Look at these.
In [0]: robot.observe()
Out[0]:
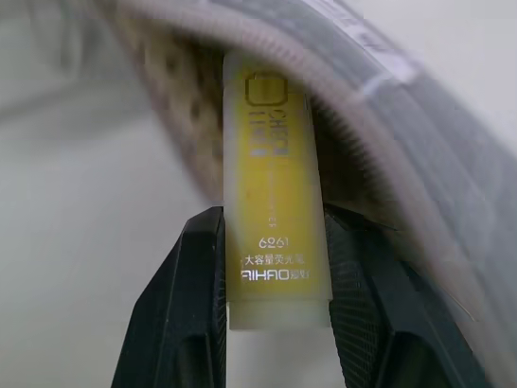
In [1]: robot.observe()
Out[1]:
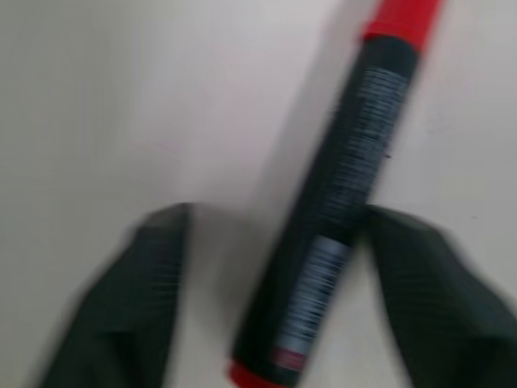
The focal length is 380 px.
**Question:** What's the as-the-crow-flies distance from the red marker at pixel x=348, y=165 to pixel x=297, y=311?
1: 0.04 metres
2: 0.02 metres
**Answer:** 1

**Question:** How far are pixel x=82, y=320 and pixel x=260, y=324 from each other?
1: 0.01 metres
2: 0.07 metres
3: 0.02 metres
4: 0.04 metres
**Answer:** 4

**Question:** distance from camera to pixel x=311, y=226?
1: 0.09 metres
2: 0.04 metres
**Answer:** 1

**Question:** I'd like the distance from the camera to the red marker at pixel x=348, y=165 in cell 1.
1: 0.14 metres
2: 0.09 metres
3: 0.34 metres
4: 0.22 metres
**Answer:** 2

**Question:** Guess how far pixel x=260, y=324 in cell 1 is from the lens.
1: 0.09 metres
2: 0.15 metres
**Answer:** 1

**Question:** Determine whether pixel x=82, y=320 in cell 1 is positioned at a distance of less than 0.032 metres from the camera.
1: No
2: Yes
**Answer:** 1

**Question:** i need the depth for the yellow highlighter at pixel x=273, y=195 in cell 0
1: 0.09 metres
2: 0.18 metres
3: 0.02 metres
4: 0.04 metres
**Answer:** 1

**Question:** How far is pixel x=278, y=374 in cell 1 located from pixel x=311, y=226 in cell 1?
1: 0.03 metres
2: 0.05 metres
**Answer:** 1

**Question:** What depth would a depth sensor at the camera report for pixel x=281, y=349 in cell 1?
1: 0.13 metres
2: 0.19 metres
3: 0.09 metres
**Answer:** 3

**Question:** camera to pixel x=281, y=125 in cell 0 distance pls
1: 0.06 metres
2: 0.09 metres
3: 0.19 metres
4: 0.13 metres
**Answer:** 2

